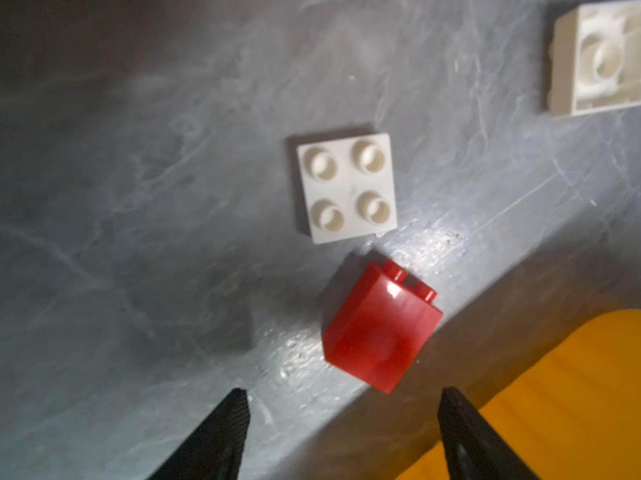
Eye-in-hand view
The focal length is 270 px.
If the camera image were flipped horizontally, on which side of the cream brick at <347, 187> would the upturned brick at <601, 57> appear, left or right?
Left

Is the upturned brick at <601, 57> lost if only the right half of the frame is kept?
No

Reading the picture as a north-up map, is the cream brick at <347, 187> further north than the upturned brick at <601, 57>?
No

